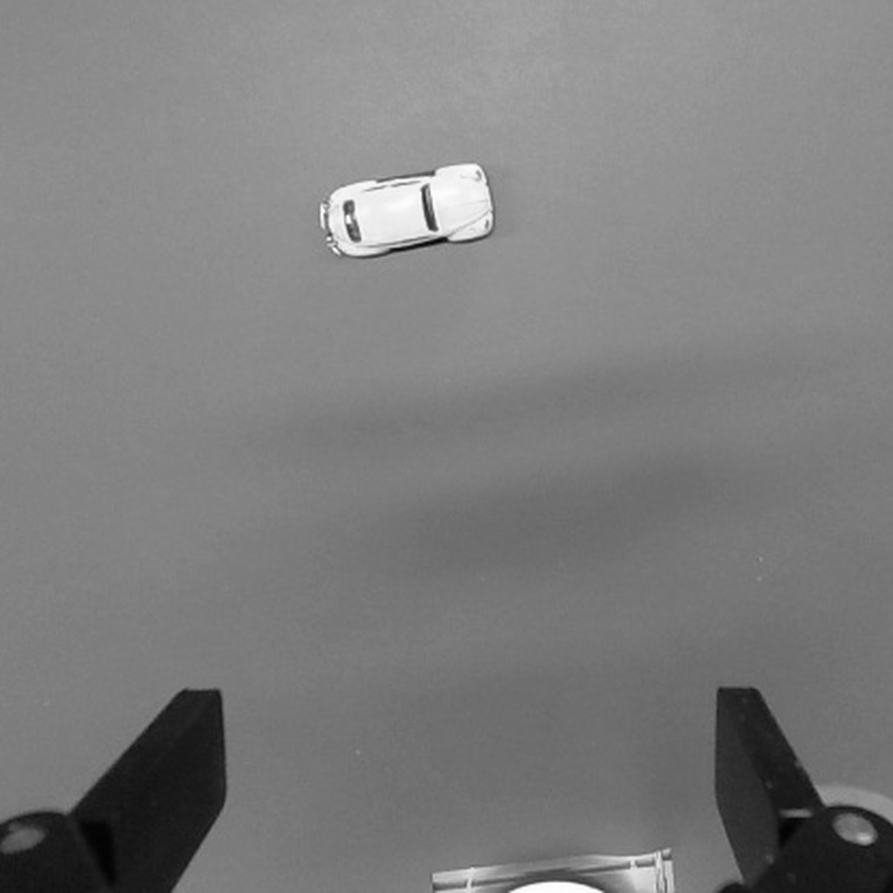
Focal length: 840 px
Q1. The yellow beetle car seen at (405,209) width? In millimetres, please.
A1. 42

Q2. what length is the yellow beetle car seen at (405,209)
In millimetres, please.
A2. 108

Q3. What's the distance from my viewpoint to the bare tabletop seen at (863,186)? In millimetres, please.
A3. 543

